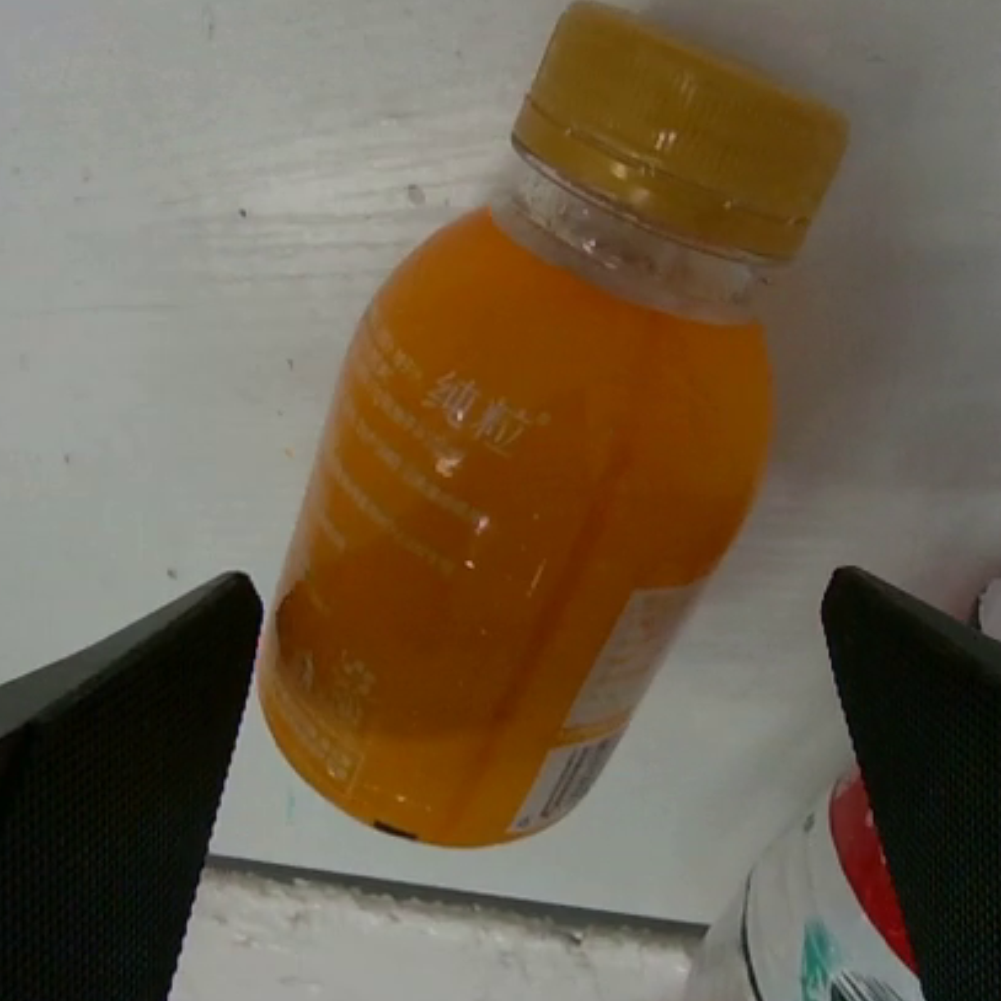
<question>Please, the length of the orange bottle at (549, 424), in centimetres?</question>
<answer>about 11.5 centimetres</answer>
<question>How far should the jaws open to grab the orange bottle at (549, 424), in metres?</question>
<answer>about 0.058 metres</answer>
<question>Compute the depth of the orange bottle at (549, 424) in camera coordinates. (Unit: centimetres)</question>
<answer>about 11.5 centimetres</answer>
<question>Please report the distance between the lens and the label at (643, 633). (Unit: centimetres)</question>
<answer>about 13.3 centimetres</answer>
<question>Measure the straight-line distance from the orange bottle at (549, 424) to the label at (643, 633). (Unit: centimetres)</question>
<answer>about 3.5 centimetres</answer>
